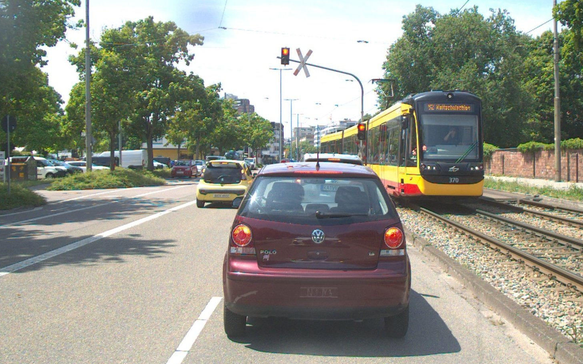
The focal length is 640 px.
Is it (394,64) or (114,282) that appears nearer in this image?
(114,282)

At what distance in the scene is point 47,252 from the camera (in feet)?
34.2

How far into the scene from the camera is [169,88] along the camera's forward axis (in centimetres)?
4860

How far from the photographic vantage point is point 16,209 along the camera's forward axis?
21.6m

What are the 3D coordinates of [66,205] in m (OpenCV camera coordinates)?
(-8.07, 0.79, 23.53)

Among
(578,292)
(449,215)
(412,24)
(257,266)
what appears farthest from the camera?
(412,24)

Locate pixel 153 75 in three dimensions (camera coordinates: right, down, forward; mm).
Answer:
(-10886, -8014, 50949)

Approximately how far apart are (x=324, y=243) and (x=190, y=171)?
4888 centimetres

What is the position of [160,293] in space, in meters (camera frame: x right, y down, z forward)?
(-1.49, 1.21, 7.47)

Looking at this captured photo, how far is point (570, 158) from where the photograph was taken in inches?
1406

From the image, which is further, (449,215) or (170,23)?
(170,23)

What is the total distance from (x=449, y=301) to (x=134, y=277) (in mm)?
3920

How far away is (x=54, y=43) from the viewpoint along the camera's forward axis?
22.1 meters

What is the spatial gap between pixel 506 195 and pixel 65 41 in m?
18.5

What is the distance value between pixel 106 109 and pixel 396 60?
132ft

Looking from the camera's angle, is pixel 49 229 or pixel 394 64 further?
pixel 394 64

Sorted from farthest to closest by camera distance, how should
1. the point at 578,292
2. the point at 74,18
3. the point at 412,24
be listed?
1. the point at 412,24
2. the point at 74,18
3. the point at 578,292

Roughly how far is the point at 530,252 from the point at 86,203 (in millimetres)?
18004

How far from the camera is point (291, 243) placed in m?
5.18

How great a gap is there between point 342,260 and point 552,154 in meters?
36.7

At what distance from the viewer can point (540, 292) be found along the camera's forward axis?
24.9ft

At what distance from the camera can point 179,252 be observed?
1076 centimetres

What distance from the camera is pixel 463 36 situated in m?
68.6
